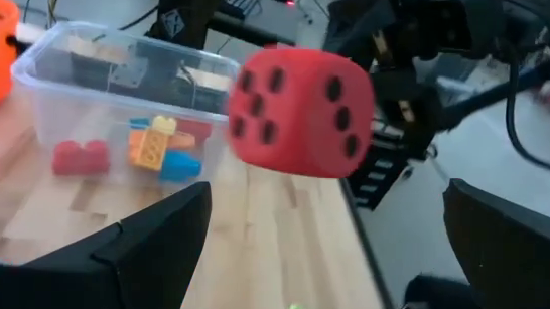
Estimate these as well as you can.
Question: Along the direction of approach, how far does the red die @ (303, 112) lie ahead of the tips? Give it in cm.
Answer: 8.5 centimeters.

